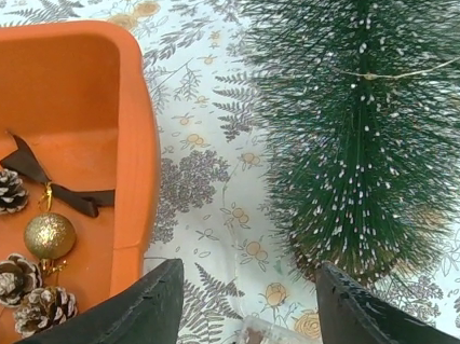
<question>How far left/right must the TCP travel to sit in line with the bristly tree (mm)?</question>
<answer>54 millimetres right.</answer>
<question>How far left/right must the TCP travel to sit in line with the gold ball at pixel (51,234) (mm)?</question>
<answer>155 millimetres left.</answer>
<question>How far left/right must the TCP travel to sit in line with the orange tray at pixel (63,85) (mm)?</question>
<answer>167 millimetres left.</answer>
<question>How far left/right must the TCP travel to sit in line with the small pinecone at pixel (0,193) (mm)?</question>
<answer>207 millimetres left.</answer>
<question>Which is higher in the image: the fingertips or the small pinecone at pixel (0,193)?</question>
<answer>The small pinecone at pixel (0,193).</answer>
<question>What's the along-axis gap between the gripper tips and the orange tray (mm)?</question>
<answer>Approx. 244 millimetres.</answer>
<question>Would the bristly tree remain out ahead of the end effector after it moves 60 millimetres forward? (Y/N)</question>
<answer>Y.</answer>
